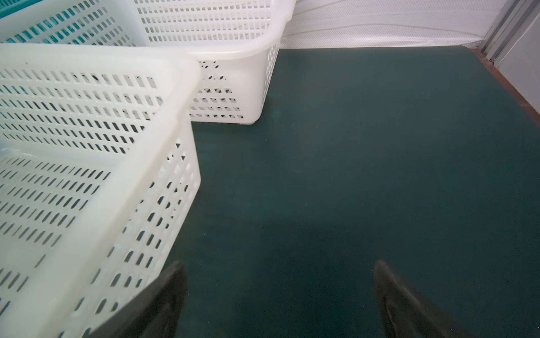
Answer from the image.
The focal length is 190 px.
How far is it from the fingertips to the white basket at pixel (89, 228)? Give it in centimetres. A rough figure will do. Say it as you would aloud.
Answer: eight centimetres
